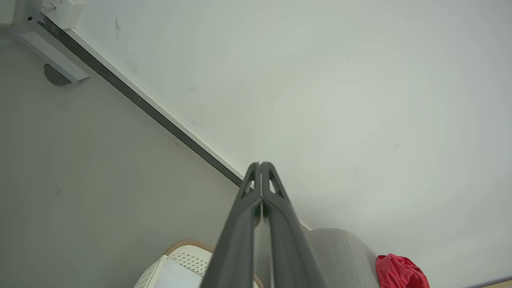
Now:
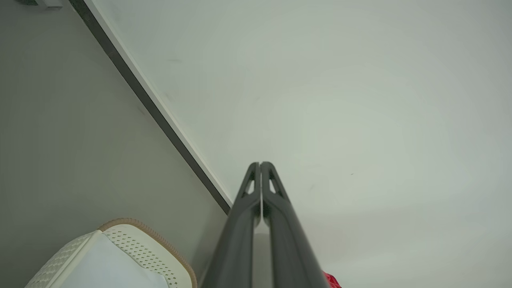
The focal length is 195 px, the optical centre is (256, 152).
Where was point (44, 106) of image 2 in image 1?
[98, 162]
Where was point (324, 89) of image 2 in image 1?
[338, 65]
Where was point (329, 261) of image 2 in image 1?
[403, 244]
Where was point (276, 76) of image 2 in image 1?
[285, 70]
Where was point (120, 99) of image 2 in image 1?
[156, 138]
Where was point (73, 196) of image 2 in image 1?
[139, 231]
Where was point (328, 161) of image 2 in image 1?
[368, 137]
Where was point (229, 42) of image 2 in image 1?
[231, 55]
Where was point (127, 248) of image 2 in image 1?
[194, 267]
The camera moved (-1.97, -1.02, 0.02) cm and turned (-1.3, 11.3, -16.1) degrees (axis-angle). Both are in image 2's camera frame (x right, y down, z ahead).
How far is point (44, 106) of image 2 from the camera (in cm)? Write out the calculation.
Same point in image 1: (98, 162)
Lens distortion: too large to triangulate
Estimated depth: about 40.6 cm
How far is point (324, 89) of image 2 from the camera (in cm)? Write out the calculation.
Same point in image 1: (338, 65)
Lens distortion: small
Corrected for the turn = (338, 65) rotated by (1.3, -11.3, 16.1) degrees = (316, 85)
Disparity in x = 316 - 324 = -8 px, too small to triangulate
Estimated depth: about 58.9 cm
